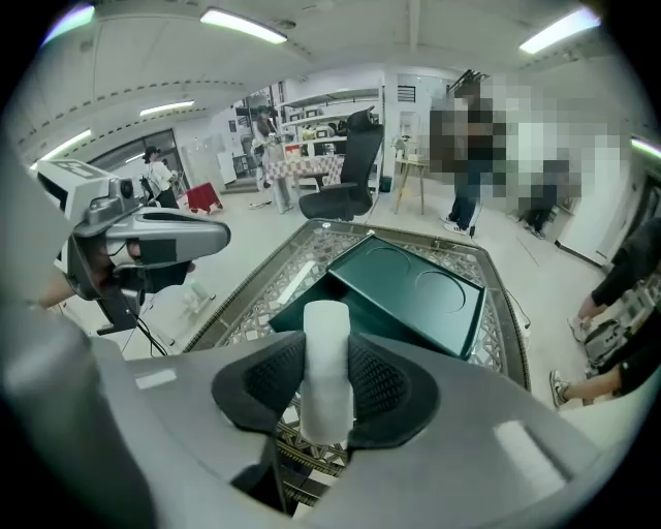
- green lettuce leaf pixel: green lettuce leaf not found
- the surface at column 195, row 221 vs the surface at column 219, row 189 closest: the surface at column 195, row 221
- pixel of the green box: column 399, row 293
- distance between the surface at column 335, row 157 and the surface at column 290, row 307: 2.131 metres
